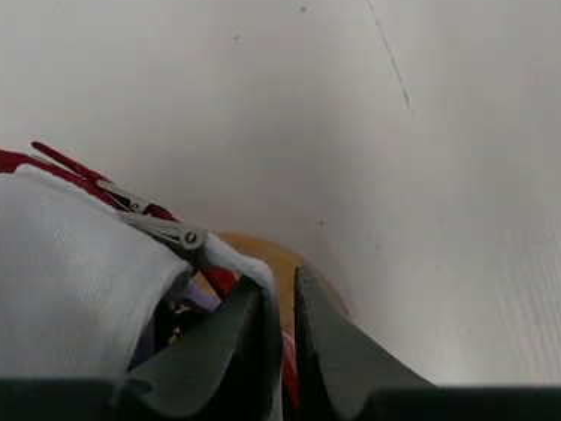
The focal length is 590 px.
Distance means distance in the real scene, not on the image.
measured distance the point at (473, 283) to the point at (51, 60) - 12 inches
camera range to the point at (488, 211) - 12 inches
the point at (473, 283) depth value - 12 inches
farther item, the point at (51, 60) vs the point at (292, 96) - The point at (51, 60)
